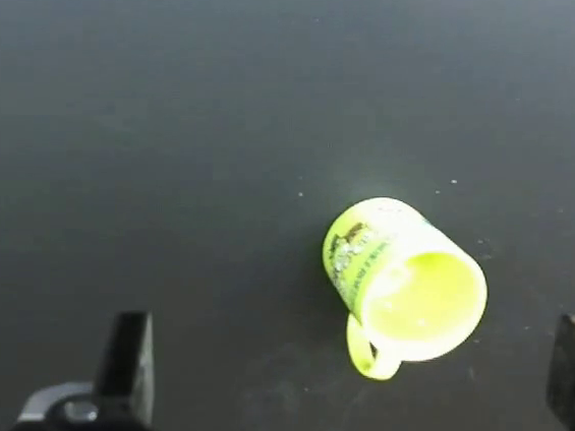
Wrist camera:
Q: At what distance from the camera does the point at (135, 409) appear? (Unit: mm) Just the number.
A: 130
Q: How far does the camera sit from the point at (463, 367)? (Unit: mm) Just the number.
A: 663
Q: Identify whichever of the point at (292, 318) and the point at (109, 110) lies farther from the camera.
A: point at (292, 318)
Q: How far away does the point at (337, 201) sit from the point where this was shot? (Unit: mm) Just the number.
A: 574
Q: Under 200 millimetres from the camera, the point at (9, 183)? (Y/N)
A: N
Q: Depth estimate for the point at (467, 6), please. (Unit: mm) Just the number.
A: 544
